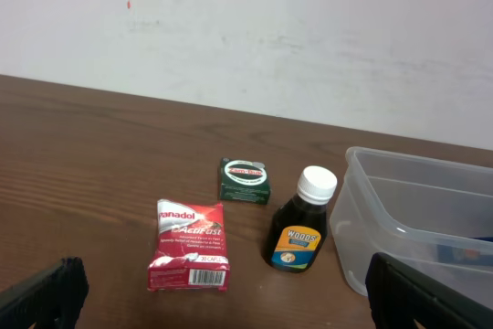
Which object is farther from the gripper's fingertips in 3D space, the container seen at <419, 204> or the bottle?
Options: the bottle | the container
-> the container
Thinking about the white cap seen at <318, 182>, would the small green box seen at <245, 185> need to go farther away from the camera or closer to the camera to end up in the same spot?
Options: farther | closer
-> closer
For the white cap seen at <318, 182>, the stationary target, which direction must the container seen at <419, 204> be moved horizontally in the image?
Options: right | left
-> left
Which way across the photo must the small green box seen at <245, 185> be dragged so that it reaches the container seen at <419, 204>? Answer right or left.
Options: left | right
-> right
